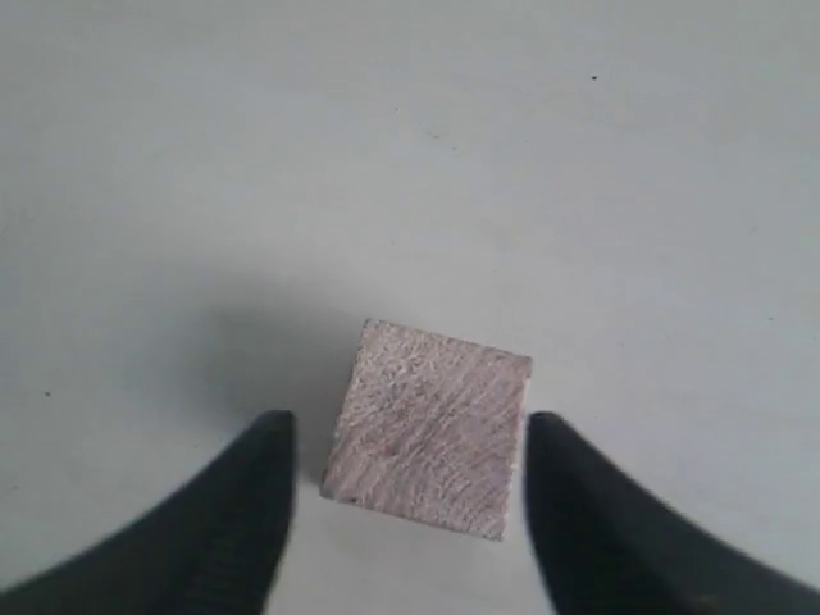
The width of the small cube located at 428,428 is 46 mm.
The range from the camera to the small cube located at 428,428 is 164 mm.
